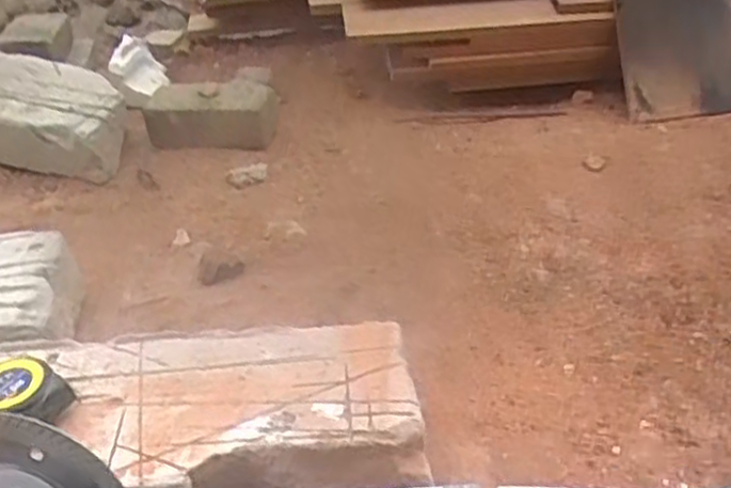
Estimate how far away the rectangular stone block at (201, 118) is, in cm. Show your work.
Endpoints: (142, 114), (278, 114)
True size ≈ 25.1 cm
Apparent size = 278 − 142 = 136 px
Focal length ≈ 760 px
Depth = focal length × true size / apparent size = 760 × 25.1 / 136 = 140.3 cm
